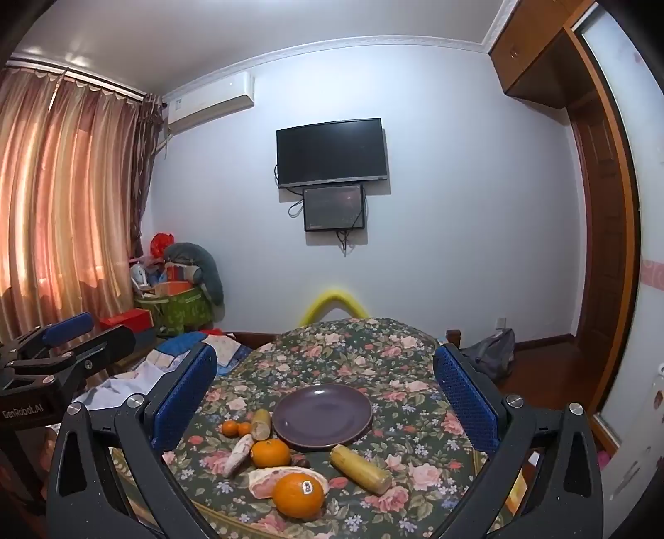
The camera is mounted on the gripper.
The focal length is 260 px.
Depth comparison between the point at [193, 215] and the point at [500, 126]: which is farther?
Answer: The point at [193, 215] is deeper.
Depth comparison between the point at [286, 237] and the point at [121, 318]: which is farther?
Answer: The point at [286, 237] is deeper.
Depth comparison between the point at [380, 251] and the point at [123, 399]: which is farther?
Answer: The point at [380, 251] is deeper.
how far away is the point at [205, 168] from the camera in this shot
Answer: Roughly 5.9 ft.
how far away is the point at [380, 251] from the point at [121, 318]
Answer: approx 5.2 ft
